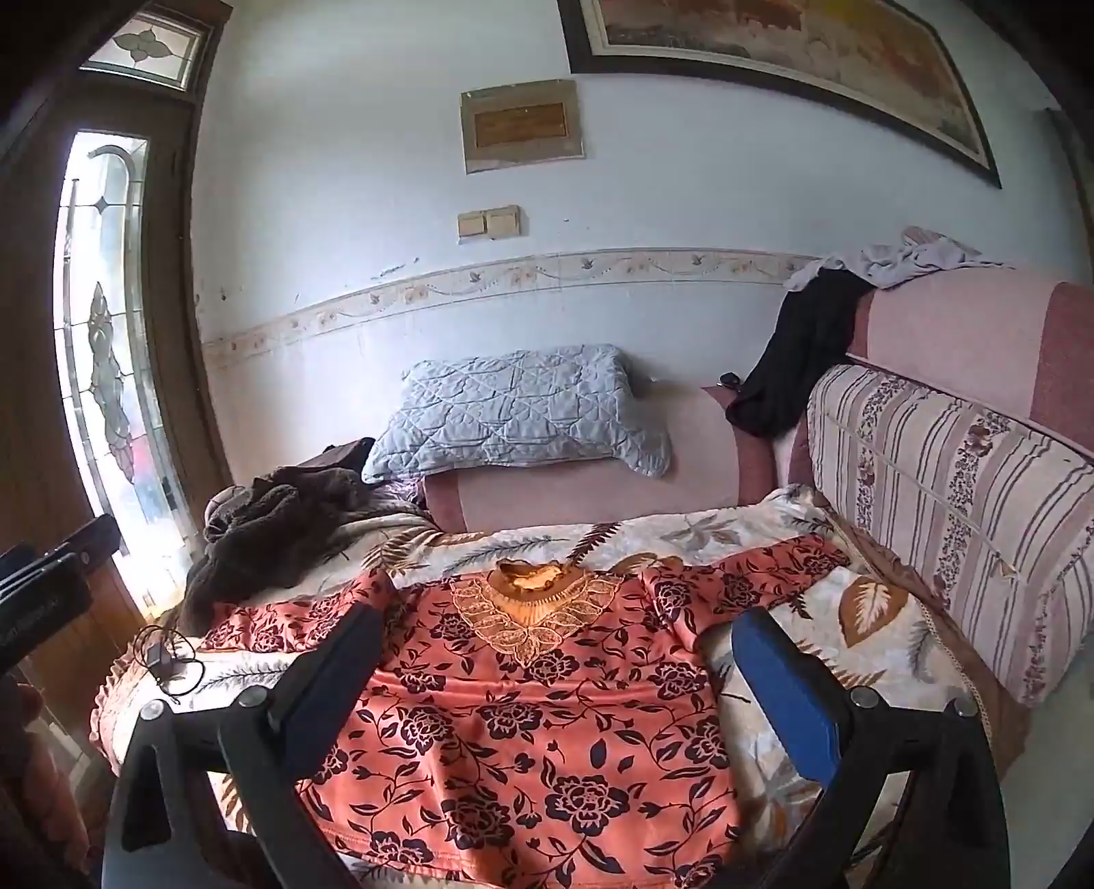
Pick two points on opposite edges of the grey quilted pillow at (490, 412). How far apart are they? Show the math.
True size ≈ 55.5 cm
Opposite edges: (395, 414), (648, 410)
Size in the image = √((648 - 395)² + (414 - 410)²) = 253 px
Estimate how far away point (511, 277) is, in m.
1.016
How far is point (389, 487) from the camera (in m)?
0.991
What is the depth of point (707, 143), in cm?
83.7
